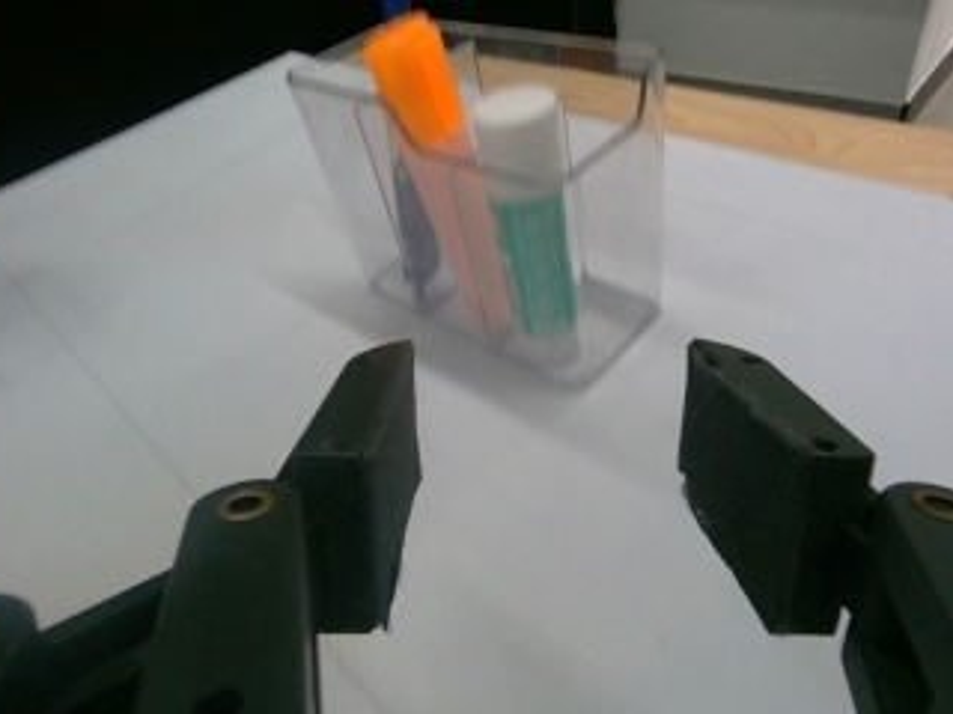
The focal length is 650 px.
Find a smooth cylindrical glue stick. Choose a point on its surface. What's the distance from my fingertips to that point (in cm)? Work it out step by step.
Where the fingertips would meet: at (544, 393), depth ≈ 11.2 cm
Smooth cylindrical glue stick: at (519, 111), depth ≈ 19.6 cm
Forward = object depth − fingertip depth = 19.6 − 11.2 = 8.4 cm
Right of the fingertips ≈ -0.1 cm
Down from the fingertips ≈ -8.1 cm
Total distance = √(forward² + right² + down²) = √(8.4² + (-0.1)² + (-8.1)²) = 11.7 cm
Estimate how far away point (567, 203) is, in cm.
18.1
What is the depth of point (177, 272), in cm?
34.7
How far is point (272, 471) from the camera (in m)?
0.233
